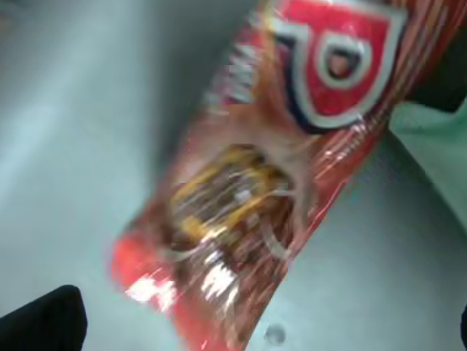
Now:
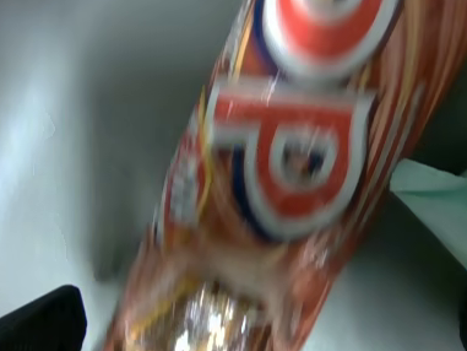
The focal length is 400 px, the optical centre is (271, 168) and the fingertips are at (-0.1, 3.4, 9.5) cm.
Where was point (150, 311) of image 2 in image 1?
[197, 176]
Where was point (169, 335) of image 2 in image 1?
[211, 196]
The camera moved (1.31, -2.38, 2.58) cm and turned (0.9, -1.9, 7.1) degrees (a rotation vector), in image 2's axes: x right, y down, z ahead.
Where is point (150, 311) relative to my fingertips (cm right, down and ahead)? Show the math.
Match in image 1: (197, 176)
Lens distortion: small
With the camera's turn undone = (197, 176) rotated by (-0.9, 1.9, -7.1) degrees = (212, 190)
Shift in y = 190 - 311 = -121 px
Pixels from centre = 190 - 168 = 22 px
Depth = (focal length · move down - pixels from centre · move ahead) / shift = (400 · (-2.38) - 22 · 2.58) / (-121) = (-952 - 56.76) / (-121) = -1008.76 / (-121) = 8.3 cm
Right of the camera = (x - centre x) · depth / focal length = (150 - 271) · 8.3 / 400 = -2.5 cm
Down from the camera = (y - centre y) · depth / focal length = (311 - 168) · 8.3 / 400 = 3.0 cm
Offset = (right, down, depth) - fingertips = (-2.5, 3.0, 8.3) - (-0.1, 3.4, 9.5) = (-2.4, -0.4, -1.2) cm
Is that point where the fingertips would close? maybe
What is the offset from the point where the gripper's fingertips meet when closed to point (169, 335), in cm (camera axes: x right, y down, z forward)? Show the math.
Match in image 1: (211, 196)
Lens distortion: small
With the camera's turn undone = (211, 196) rotated by (-0.9, 1.9, -7.1) degrees = (229, 209)
Shift in y = 209 - 335 = -126 px
Pixels from centre = 209 - 168 = 41 px
Depth = (focal length · move down - pixels from centre · move ahead) / shift = (400 · (-2.38) - 41 · 2.58) / (-126) = (-952 - 105.78) / (-126) = -1057.78 / (-126) = 8.4 cm
Right of the camera = (x - centre x) · depth / focal length = (169 - 271) · 8.4 / 400 = -2.1 cm
Down from the camera = (y - centre y) · depth / focal length = (335 - 168) · 8.4 / 400 = 3.5 cm
Offset = (right, down, depth) - fingertips = (-2.1, 3.5, 8.4) - (-0.1, 3.4, 9.5) = (-2.0, 0.1, -1.1) cm
Is that point where the fingertips would close? maybe
